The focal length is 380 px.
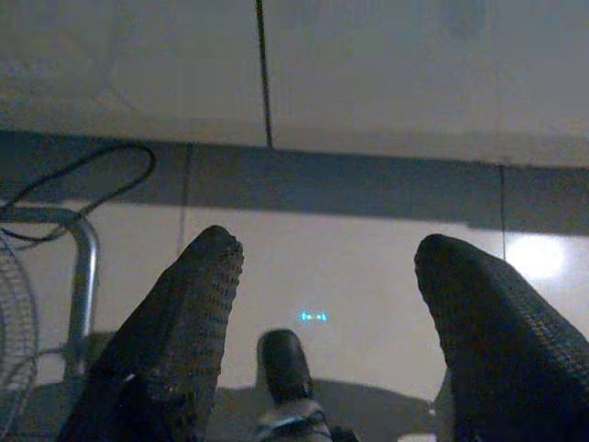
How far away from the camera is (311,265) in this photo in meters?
0.641

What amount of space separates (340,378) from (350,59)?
1.615ft

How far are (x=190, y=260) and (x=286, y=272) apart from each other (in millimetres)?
562

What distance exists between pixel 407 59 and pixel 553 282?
0.530 metres

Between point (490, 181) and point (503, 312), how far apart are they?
2.275ft

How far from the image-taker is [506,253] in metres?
0.661

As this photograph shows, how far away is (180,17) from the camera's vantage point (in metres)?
0.317

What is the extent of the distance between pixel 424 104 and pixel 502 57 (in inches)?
3.88

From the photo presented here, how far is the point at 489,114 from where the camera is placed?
1.471 ft

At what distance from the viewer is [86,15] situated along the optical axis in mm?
314

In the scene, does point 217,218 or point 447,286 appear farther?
point 217,218

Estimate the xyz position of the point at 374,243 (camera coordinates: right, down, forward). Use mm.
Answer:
(133, 38, 650)

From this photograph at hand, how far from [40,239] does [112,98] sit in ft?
1.057

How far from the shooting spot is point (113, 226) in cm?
63.3

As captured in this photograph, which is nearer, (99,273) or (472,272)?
(472,272)

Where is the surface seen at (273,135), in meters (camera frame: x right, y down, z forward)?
(-0.035, -0.126, 0.545)

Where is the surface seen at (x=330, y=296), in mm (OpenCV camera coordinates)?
(56, 127, 635)

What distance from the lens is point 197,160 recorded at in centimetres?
65.5

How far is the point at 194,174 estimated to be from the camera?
0.653m

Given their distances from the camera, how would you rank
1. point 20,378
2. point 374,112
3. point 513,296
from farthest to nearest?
point 20,378
point 374,112
point 513,296

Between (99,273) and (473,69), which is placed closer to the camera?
(473,69)

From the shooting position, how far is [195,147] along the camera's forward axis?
659 mm

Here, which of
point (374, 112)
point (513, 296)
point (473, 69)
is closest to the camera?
point (513, 296)
